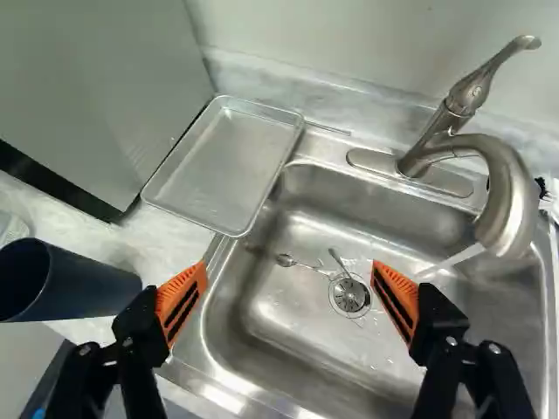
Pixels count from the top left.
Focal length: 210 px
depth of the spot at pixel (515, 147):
387 mm
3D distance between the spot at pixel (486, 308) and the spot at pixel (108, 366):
610 mm
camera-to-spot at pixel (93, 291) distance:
260 mm
